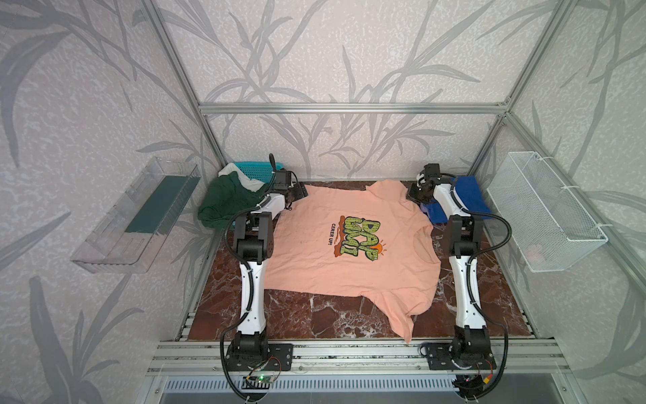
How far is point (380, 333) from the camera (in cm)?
80.0
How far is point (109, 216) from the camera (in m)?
0.61
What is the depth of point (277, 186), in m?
0.93
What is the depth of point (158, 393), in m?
0.70
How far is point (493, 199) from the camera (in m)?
0.91
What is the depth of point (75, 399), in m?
0.54
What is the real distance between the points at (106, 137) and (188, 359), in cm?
66.8
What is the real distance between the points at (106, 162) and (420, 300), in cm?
99.5
